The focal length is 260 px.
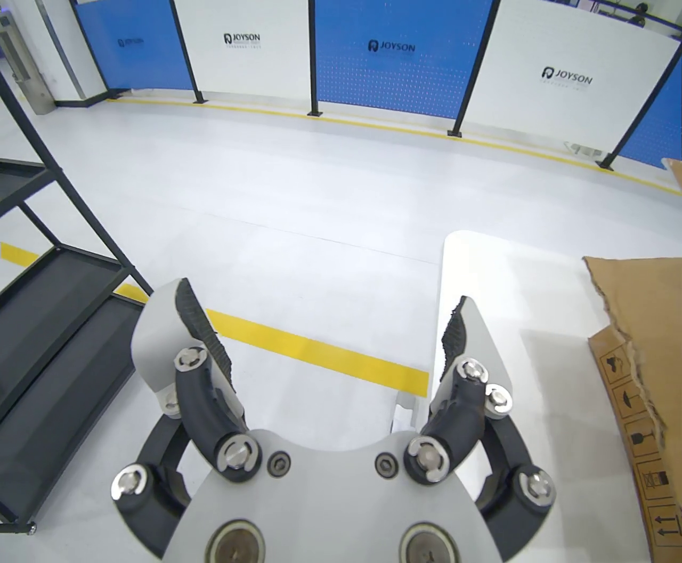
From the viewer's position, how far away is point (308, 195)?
1610 millimetres

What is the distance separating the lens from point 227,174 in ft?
5.705

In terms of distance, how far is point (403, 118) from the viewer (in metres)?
2.392

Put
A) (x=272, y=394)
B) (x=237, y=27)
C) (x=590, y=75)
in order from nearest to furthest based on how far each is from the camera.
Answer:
(x=272, y=394), (x=590, y=75), (x=237, y=27)

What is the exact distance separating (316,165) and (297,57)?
4.219 feet

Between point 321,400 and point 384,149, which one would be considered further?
point 384,149

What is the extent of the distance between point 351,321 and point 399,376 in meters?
0.282

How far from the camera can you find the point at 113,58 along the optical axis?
2.526 m

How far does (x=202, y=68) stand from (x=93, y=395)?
10.379 feet

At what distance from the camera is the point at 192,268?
121.5 centimetres

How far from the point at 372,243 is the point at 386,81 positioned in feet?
6.089

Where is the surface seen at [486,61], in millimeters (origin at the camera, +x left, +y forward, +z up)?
(-1258, 1902, 1818)

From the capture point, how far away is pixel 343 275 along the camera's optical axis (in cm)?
121.5

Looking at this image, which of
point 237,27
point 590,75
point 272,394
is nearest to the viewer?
point 272,394

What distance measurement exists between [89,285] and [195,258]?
523 mm

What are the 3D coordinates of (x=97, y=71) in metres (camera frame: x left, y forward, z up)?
(2.695, 2.623, 2.496)

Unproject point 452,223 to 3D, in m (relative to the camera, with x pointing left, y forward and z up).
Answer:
(-0.726, 1.498, 0.382)

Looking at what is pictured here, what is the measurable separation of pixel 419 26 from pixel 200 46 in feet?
6.787

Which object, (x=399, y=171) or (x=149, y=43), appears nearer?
(x=399, y=171)

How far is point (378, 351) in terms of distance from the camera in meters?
0.985

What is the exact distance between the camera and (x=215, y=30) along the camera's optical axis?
2206 mm

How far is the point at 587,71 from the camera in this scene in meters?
1.708

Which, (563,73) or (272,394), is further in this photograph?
(563,73)
